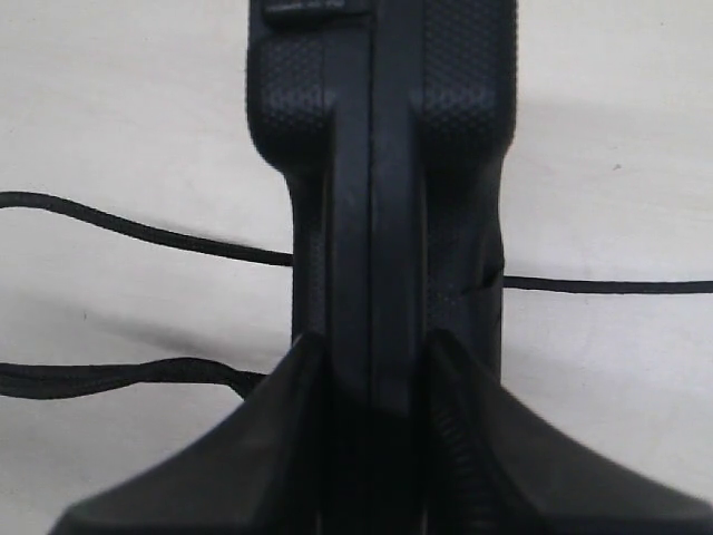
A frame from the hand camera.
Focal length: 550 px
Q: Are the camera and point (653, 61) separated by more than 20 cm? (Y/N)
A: Y
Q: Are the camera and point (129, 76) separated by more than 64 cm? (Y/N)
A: N
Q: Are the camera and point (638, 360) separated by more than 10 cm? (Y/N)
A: Y
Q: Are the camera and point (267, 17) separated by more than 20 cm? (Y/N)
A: N
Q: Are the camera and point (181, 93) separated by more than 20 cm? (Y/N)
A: Y
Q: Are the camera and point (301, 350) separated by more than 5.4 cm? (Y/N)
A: Y
